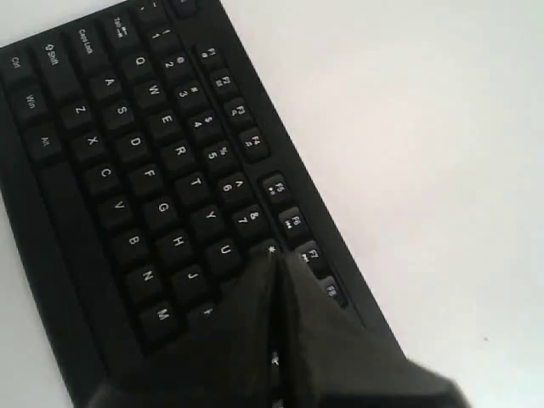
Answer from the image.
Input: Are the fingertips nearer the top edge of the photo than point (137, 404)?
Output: Yes
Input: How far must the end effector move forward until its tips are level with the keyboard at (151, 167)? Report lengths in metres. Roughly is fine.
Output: 0.10 m
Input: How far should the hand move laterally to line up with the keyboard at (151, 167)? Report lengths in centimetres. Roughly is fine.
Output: Left: 6 cm
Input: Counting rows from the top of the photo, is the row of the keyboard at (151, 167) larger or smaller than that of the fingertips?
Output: Smaller
